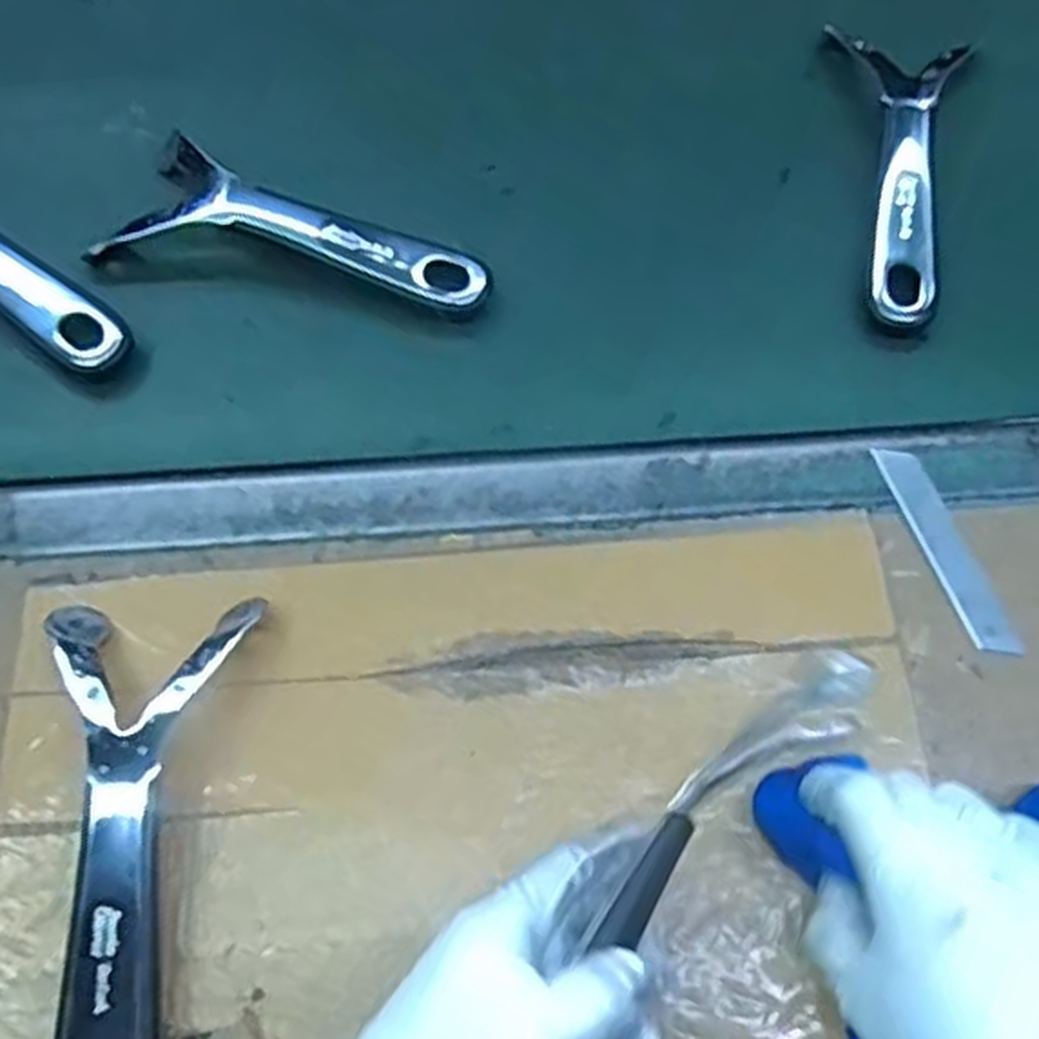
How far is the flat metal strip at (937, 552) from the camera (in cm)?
45.0
